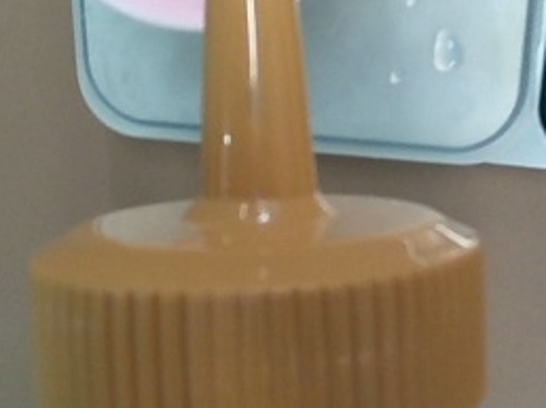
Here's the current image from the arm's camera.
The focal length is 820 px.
the surface at (396, 117) distance from lens (inches): 9.7
Euclidean distance the surface at (496, 91) to the surface at (41, 201) (inches): 7.5
3D distance between the surface at (20, 242) and the surface at (49, 91) (inches): 2.6
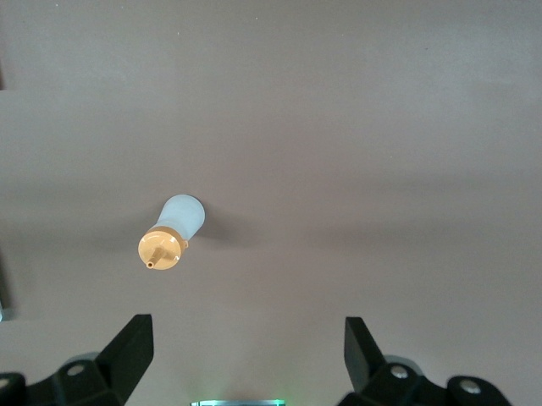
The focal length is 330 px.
the surface at (202, 370) distance from lens (inches): 25.6
Euclidean distance the surface at (398, 270) to the surface at (513, 131) (inches): 11.8
3D distance between the surface at (223, 342) and the surface at (196, 338) (inches): 2.1
